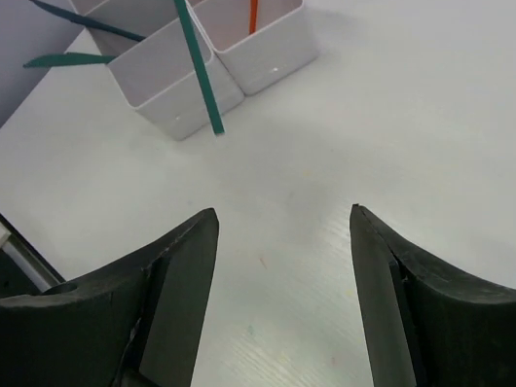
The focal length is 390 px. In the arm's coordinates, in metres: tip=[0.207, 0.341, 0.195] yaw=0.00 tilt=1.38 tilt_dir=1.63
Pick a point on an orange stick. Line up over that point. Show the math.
Orange stick: pixel (252, 23)
Where the gripper would land: (361, 292)
Gap right in the image ~ -0.069 m
Gap up in the image ~ 0.239 m
Image right, in the arm's axes = (cos(yaw), sin(yaw)) = (cos(0.00), sin(0.00)) = (1.000, 0.000)
Image up, in the arm's axes = (-sin(yaw), cos(yaw)) = (0.000, 1.000)
Move = gap right * image right + gap up * image up = -0.069 * (1.000, 0.000) + 0.239 * (0.000, 1.000) = (-0.069, 0.239) m
Goal = tip + move = (0.207, 0.341) + (-0.069, 0.239) = (0.138, 0.580) m
Length of the move = sqrt((-0.069)**2 + 0.239**2) = 0.249 m
Lined up to begin with (within 0.02 m)? 0.249 >= 0.02, so no
